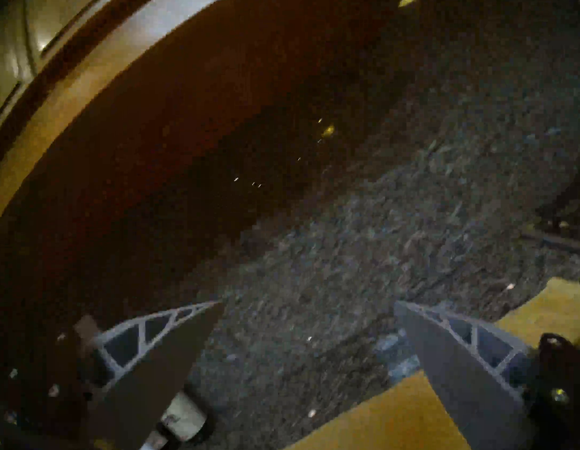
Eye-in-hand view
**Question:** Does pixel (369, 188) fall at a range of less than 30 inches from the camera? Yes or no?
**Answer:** yes

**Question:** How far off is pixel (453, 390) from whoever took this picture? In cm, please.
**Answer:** 6.6

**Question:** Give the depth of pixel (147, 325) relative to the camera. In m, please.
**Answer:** 0.079

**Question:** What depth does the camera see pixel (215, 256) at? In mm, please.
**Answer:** 504

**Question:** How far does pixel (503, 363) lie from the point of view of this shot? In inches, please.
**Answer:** 2.2

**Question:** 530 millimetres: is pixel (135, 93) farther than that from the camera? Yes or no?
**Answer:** no

